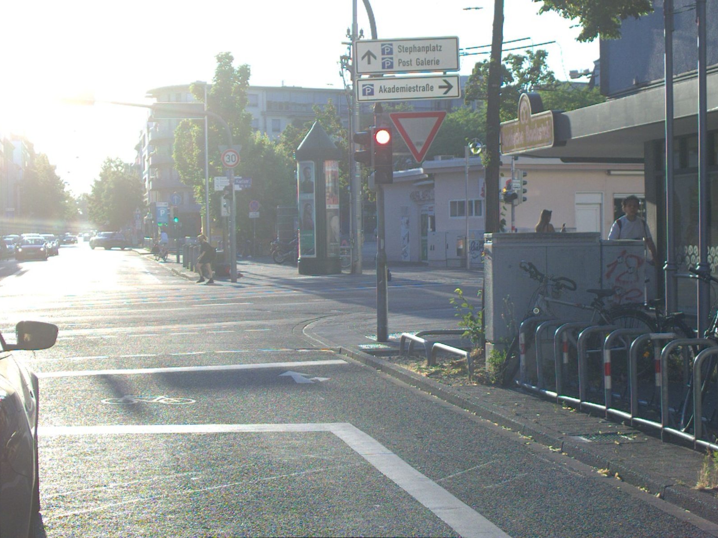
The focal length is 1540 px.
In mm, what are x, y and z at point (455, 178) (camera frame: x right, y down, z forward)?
(3689, -3443, 58776)

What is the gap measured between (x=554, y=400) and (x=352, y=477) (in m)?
4.18

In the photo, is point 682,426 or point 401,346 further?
point 401,346

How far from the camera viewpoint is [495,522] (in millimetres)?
8468

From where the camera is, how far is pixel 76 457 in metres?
10.9

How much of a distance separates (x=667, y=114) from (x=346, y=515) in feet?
39.1

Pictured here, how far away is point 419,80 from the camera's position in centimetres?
2202

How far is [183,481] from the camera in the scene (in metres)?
9.77

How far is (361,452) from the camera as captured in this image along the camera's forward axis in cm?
1114

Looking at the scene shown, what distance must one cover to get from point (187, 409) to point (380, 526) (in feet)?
18.9

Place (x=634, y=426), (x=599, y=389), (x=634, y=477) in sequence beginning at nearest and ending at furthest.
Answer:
1. (x=634, y=477)
2. (x=634, y=426)
3. (x=599, y=389)

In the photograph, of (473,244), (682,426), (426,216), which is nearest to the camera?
(682,426)

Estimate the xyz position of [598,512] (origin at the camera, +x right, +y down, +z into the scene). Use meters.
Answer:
(1.38, 1.39, 8.85)

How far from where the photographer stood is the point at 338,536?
799 centimetres

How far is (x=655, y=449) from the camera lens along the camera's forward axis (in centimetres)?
1082

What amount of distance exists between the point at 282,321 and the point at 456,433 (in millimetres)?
15184

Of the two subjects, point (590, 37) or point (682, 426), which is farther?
point (590, 37)

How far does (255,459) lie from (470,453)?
1.60 metres

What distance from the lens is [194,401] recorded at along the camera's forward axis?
1464cm

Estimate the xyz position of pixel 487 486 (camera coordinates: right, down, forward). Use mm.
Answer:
(808, 1356, 9680)

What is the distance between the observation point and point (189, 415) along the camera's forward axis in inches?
538

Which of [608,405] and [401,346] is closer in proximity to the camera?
[608,405]

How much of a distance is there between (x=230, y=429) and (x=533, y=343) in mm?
3250
